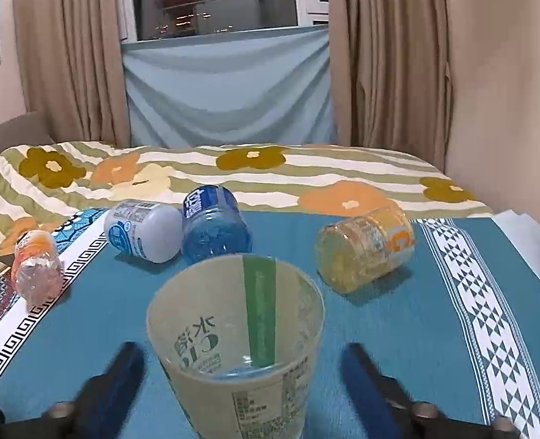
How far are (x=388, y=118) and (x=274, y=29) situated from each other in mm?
683

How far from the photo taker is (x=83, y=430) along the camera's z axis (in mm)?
51

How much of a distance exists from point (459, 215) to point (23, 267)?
2.896 feet

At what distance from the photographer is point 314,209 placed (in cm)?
77.1

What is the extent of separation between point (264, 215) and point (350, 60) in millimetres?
1171

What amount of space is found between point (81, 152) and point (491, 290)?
1.51 meters

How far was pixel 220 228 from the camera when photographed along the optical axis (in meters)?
0.26

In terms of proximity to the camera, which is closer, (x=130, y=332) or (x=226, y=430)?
(x=226, y=430)

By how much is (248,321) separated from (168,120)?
1549mm

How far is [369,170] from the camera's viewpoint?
39.18 inches

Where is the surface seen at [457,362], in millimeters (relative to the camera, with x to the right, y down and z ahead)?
(145, 99, 179)

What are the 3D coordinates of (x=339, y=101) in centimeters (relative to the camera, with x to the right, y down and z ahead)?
(32.9, -55.6, 133.0)

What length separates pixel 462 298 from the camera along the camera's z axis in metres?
0.24

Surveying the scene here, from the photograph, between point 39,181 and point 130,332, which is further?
point 39,181

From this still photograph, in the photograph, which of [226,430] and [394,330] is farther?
[394,330]

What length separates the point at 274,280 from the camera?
125mm

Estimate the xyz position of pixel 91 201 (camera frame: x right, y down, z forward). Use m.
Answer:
(-0.595, -0.079, 0.906)

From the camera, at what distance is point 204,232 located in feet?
0.84

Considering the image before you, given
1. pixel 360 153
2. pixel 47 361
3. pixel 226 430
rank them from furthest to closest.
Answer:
pixel 360 153 > pixel 47 361 > pixel 226 430

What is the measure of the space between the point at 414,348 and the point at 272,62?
1.46m

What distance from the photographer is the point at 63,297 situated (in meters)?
0.25

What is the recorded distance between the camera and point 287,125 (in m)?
1.51

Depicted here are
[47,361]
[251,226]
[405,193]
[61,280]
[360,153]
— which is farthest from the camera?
[360,153]
